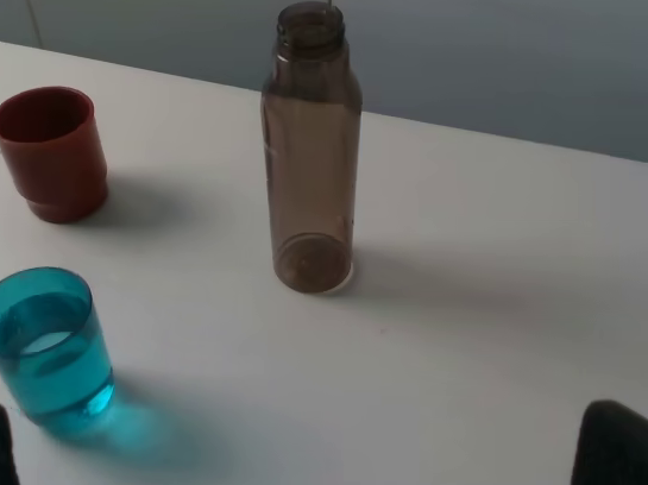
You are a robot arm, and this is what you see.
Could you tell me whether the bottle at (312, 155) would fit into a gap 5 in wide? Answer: yep
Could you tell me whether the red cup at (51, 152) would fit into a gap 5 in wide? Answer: yep
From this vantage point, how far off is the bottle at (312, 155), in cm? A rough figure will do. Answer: I'd say 46 cm.
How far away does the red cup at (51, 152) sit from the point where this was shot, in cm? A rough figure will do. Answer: That's 57 cm.
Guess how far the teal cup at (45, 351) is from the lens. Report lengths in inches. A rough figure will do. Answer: The camera is 16 in from the teal cup at (45, 351).
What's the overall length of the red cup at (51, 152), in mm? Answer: Approximately 114 mm.
